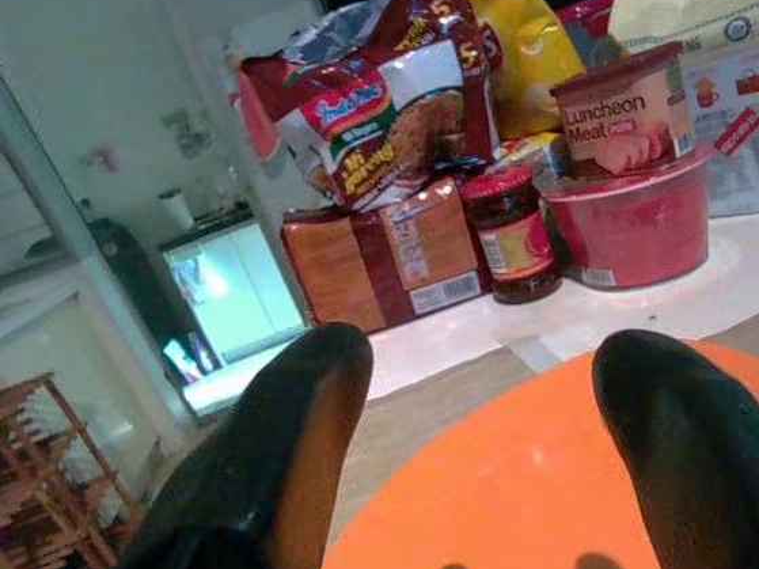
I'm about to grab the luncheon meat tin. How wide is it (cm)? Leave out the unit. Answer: 9.2
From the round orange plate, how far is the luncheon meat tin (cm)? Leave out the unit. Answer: 29.5
